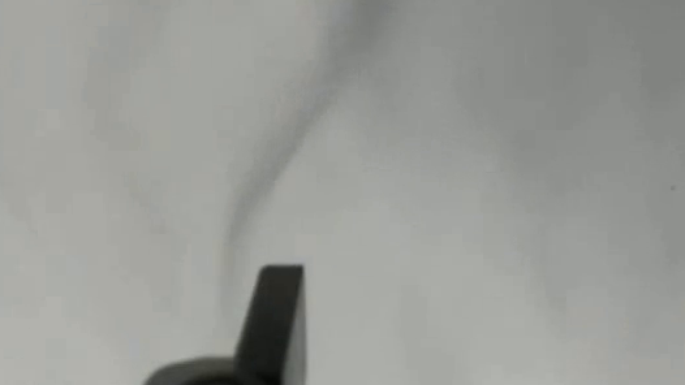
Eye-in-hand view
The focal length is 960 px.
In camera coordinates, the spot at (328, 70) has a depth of 9.4 inches.
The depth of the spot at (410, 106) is 9.4 inches.
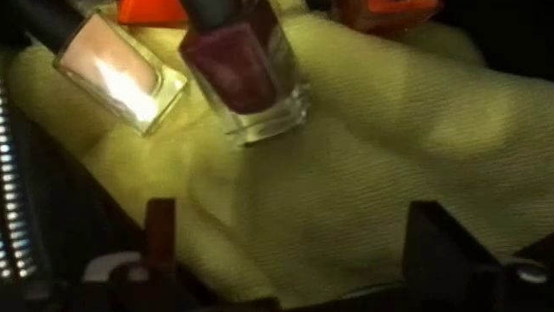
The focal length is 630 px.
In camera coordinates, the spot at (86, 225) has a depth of 6.6 inches.
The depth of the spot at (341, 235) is 8.9 inches.
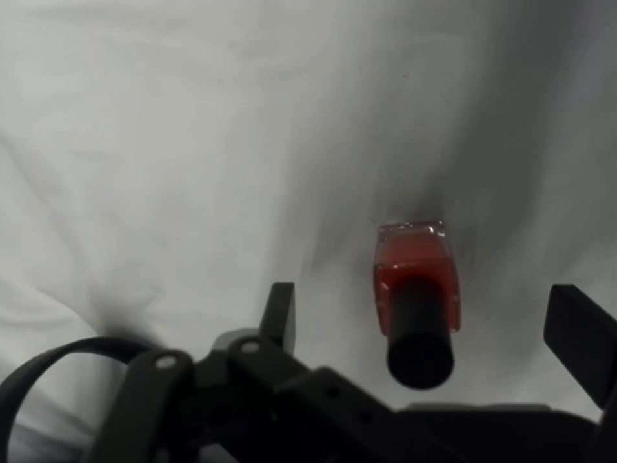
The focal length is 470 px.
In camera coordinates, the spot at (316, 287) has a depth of 8.1 inches.
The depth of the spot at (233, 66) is 7.2 inches.
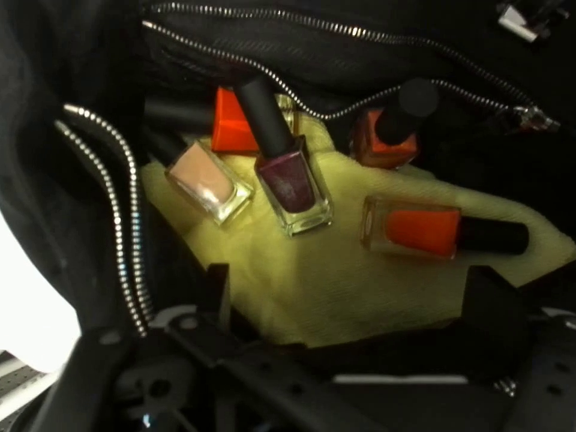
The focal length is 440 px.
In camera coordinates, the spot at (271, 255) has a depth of 9.5 inches.
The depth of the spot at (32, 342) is 13.6 inches.
